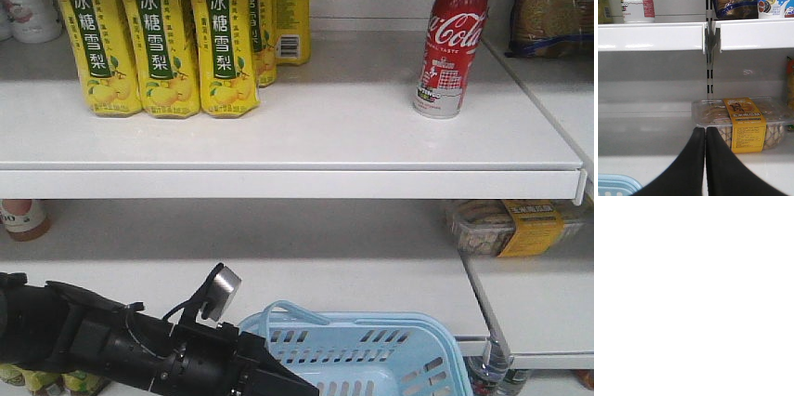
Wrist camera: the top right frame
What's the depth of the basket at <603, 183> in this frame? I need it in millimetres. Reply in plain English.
From the viewpoint of this photo, the basket at <603, 183> is 291 millimetres away.
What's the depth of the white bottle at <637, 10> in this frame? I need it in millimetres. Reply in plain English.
From the viewpoint of this photo, the white bottle at <637, 10> is 319 millimetres away.
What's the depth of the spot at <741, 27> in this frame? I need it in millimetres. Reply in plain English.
From the viewpoint of this photo, the spot at <741, 27> is 211 millimetres away.
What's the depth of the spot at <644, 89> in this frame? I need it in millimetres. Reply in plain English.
From the viewpoint of this photo, the spot at <644, 89> is 653 millimetres away.
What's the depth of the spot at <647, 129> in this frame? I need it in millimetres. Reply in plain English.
From the viewpoint of this photo, the spot at <647, 129> is 612 millimetres away.
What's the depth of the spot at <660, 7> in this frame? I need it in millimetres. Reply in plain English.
From the viewpoint of this photo, the spot at <660, 7> is 558 millimetres away.
